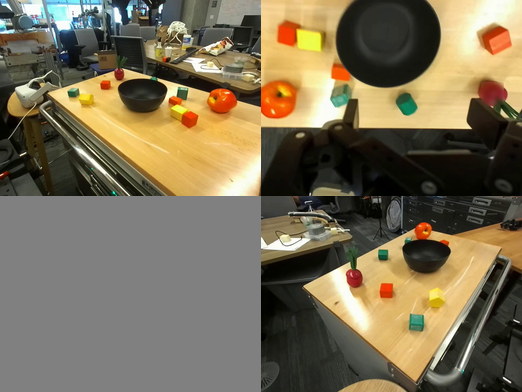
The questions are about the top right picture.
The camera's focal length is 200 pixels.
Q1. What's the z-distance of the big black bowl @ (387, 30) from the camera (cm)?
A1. 37.2 centimeters

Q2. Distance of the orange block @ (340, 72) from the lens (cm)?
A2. 39.7 centimeters

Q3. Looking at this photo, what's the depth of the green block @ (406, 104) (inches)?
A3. 17.2 inches

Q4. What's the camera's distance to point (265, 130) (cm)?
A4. 161.2 centimeters

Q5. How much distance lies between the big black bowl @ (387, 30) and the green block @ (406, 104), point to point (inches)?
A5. 6.3 inches

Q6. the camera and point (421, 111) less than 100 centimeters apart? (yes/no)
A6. Yes

